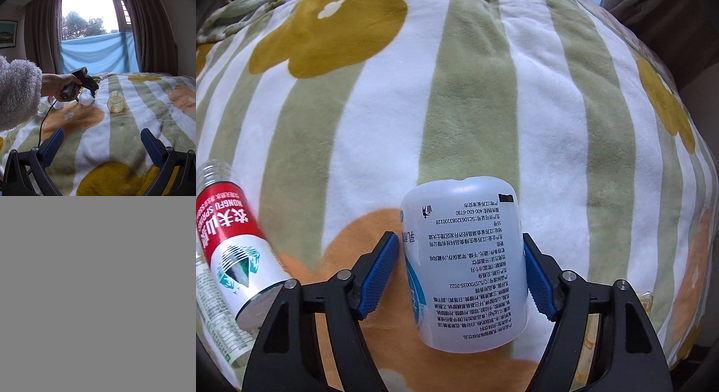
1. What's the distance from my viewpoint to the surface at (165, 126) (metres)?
0.198 meters.
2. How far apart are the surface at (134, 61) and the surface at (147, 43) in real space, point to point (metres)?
0.327 meters.
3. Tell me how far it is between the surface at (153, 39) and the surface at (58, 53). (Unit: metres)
1.224 meters.
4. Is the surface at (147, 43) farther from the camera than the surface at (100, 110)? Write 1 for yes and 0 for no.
1
